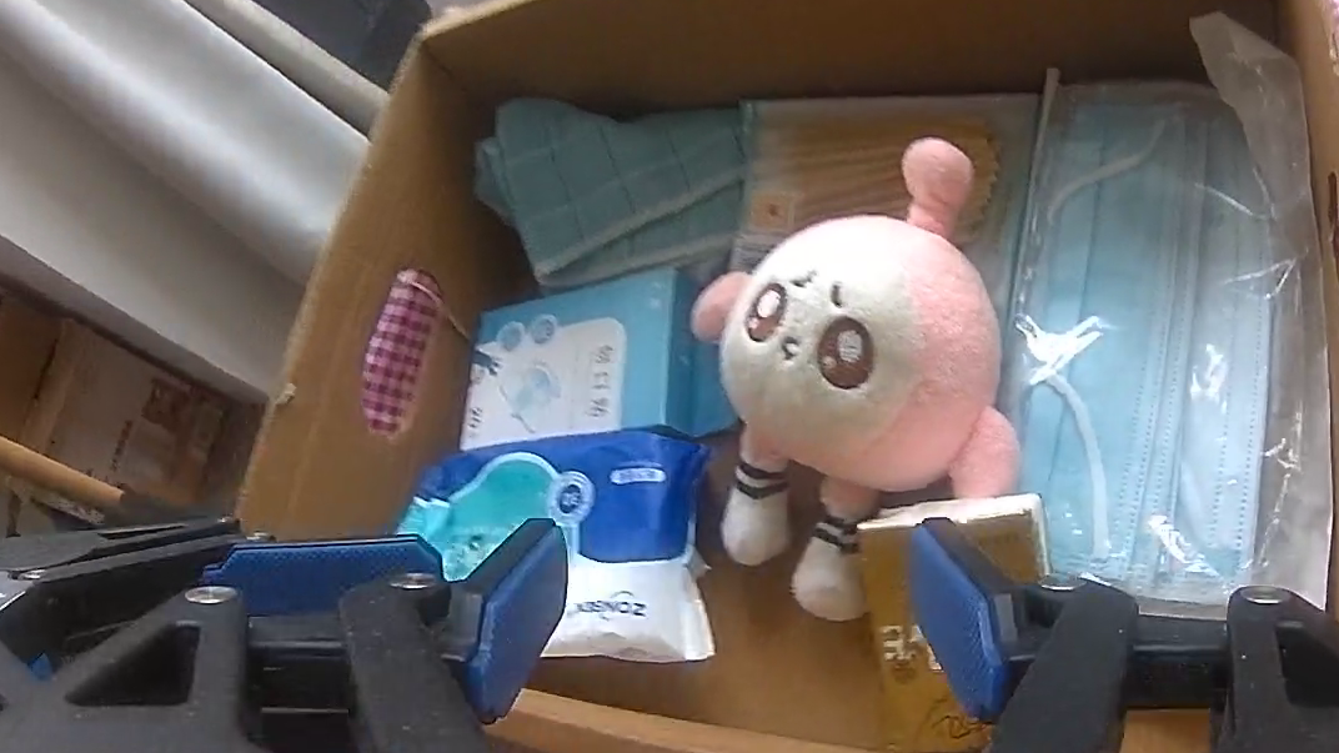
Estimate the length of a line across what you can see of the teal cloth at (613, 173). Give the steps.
Actual span ≈ 7.1 cm
Opposite edges: (610, 276), (616, 118)
Span in pixels = sqrt((616 - 610)^2 + (276 - 118)^2) = 158 px
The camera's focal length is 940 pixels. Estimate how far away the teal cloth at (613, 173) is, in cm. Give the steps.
Distance from the camera = focal length * actual span / span in pixels = 940 * 7.1 / 158 = 42.2 cm
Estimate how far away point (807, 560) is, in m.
0.30
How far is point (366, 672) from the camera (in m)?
0.08
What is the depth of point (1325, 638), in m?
0.07
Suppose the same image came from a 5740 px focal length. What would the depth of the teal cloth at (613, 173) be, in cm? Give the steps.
Distance from the camera = focal length * actual span / span in pixels = 5740 * 7.1 / 158 = 257.9 cm
